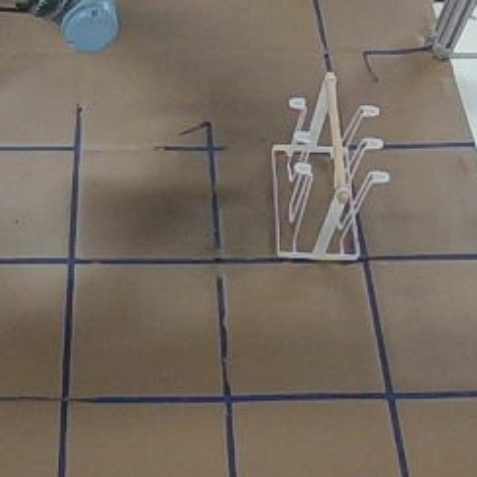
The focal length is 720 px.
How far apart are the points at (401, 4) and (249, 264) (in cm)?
72.4
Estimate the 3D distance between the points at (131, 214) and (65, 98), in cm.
29.5
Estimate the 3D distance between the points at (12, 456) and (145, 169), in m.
0.551
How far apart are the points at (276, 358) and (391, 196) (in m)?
0.378
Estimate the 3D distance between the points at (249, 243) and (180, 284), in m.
0.138
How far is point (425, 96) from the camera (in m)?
1.351
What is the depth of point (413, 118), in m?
1.324
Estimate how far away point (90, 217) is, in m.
1.221
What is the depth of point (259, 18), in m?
1.463
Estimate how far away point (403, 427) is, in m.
1.034
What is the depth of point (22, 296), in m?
1.150
